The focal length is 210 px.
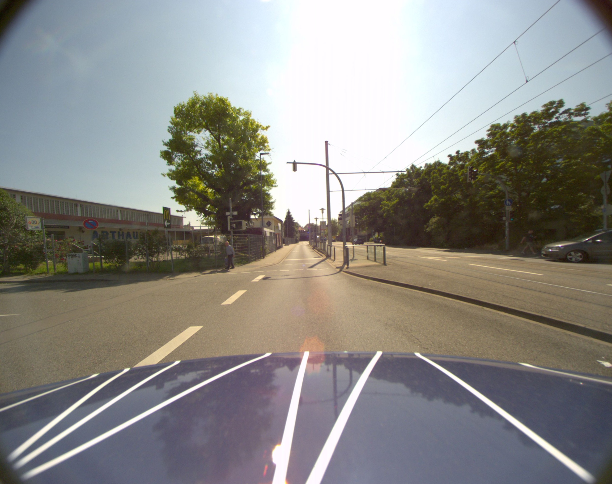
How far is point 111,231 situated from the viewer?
116 feet

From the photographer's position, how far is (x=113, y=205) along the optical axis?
35.4m

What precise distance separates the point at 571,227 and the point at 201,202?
3362 centimetres

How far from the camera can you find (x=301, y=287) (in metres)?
7.70

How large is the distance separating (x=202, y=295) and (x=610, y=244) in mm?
17440

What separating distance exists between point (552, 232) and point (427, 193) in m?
18.0

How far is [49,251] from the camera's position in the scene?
12.9m

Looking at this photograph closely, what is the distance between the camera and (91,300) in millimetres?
6926

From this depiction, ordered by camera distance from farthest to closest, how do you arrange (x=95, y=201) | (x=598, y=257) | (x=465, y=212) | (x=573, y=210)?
(x=95, y=201) → (x=465, y=212) → (x=573, y=210) → (x=598, y=257)

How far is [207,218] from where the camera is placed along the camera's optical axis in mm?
20809

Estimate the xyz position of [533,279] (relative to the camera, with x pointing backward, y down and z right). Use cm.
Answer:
(-702, 115, 740)

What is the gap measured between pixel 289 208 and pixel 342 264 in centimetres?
6720

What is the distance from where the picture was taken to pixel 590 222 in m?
15.4

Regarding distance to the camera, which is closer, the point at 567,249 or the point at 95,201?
the point at 567,249

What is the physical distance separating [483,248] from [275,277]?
2070 cm

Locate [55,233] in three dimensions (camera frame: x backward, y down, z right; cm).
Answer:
(-2759, -144, -3231)

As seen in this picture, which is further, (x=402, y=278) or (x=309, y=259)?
(x=309, y=259)

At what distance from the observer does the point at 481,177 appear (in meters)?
18.2

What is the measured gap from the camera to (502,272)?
8261 mm

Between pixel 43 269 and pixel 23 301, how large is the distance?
1058 centimetres

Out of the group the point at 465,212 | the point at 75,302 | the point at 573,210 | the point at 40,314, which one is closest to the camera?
the point at 40,314

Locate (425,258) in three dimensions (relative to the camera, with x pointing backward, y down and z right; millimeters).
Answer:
(-14129, 931, 7751)
